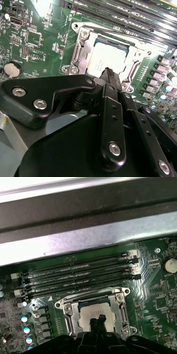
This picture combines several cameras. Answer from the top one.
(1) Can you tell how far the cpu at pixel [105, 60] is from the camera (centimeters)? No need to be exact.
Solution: about 18 centimeters
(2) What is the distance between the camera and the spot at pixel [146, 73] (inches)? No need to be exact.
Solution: about 7 inches
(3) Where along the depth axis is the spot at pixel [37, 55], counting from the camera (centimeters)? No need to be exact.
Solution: about 19 centimeters
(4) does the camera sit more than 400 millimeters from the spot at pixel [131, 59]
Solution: no
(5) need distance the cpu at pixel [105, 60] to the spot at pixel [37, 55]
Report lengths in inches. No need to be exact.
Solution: about 3 inches
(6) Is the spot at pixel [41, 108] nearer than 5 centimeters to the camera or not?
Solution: no
